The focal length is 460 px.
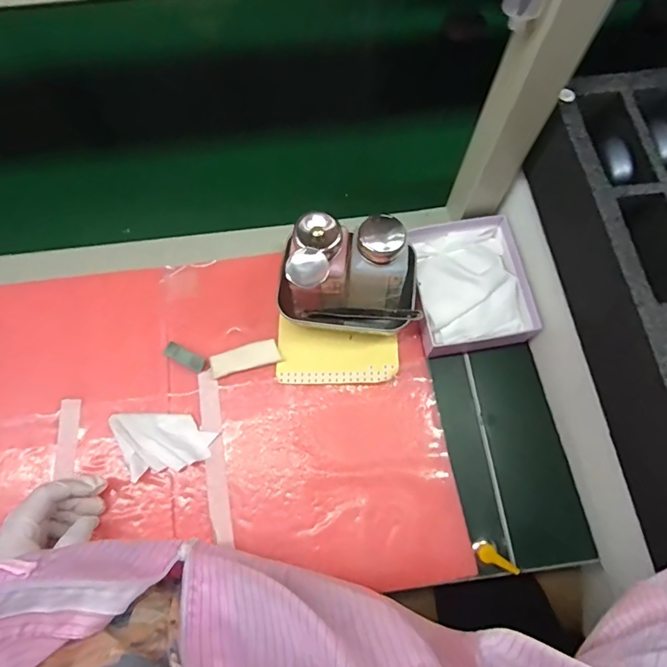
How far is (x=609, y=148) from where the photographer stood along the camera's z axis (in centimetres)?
39.4

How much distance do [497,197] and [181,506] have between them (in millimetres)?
438

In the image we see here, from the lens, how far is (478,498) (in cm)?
44.5

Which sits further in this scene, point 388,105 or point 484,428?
point 388,105

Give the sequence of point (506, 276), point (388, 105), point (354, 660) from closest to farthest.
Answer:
point (354, 660)
point (506, 276)
point (388, 105)

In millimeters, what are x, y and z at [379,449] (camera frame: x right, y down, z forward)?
(45, 113, 449)

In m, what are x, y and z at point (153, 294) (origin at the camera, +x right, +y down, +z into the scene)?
(-0.195, -0.042, 0.498)

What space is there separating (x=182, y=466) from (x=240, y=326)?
0.15m

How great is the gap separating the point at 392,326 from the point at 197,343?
20.4cm

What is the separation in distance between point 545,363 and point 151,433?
398mm

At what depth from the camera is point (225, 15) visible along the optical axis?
73.5 cm

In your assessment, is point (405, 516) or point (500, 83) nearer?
point (500, 83)

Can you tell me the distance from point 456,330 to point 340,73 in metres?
0.55

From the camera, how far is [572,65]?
33.0 centimetres

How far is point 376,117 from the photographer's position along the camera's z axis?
2.762 feet

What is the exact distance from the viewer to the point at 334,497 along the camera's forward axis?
1.429 feet

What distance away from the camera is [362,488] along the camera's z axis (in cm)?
43.9

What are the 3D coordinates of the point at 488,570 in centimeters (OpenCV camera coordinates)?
(14.2, 21.7, 42.2)

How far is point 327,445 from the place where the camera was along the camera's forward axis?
0.45 metres

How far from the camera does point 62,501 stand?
0.40 metres

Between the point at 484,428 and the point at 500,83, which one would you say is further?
the point at 484,428

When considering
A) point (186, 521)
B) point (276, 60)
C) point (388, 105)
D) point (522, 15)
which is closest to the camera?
point (522, 15)

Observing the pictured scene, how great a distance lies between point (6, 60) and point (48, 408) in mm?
754
